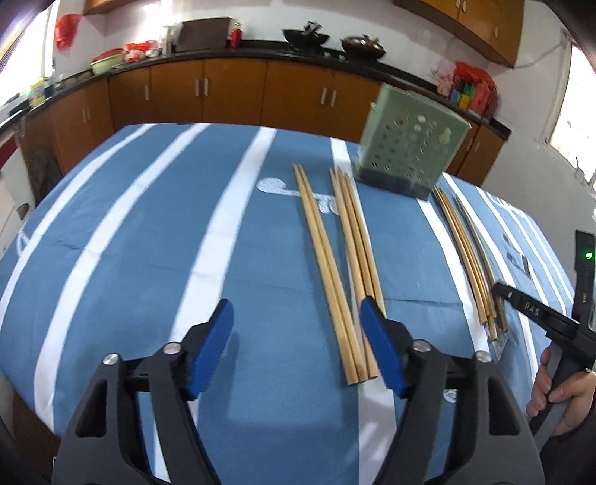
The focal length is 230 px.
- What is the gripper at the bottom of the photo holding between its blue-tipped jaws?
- It isn't holding anything; its jaws are apart and empty.
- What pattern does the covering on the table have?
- It is blue with long white stripes.
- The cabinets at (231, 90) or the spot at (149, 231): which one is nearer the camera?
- The spot at (149, 231).
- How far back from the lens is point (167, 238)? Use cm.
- Approximately 18.7 centimetres.
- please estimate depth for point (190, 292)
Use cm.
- Approximately 15.8 centimetres.
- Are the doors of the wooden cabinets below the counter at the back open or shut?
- Shut
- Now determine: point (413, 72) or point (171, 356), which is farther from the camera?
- Point (413, 72).
